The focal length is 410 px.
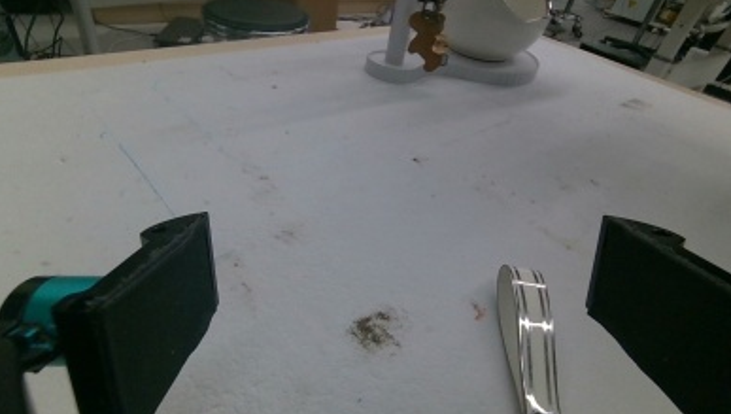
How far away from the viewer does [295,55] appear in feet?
1.47

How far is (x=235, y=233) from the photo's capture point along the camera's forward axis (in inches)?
8.75

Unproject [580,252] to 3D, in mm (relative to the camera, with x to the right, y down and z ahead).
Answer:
(135, 28, 257)

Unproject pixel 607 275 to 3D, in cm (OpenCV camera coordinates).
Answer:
(5.6, 1.6, 9.5)

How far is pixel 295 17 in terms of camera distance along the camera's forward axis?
120.1cm

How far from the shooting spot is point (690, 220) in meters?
0.31

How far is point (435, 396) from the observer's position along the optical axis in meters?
0.17

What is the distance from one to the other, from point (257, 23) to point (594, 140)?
0.99 m

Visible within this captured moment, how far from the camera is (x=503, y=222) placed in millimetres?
269

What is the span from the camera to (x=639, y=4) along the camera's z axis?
12.682 ft

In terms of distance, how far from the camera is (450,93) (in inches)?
16.93

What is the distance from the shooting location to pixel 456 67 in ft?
1.52

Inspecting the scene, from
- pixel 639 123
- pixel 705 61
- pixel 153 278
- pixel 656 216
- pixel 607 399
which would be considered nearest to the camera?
pixel 153 278

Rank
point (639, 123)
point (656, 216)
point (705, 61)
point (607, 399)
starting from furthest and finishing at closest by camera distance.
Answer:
point (705, 61), point (639, 123), point (656, 216), point (607, 399)

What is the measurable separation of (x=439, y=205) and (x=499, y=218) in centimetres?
4.1

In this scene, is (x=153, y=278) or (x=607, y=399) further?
(x=607, y=399)

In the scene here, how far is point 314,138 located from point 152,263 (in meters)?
0.26

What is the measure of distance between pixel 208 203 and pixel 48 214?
0.08m

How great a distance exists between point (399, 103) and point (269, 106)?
0.12 metres

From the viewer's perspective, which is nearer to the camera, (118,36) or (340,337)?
(340,337)

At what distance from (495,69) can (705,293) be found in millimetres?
449

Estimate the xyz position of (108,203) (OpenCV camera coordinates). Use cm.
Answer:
(-14.3, -0.2, 22.5)

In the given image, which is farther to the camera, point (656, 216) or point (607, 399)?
point (656, 216)
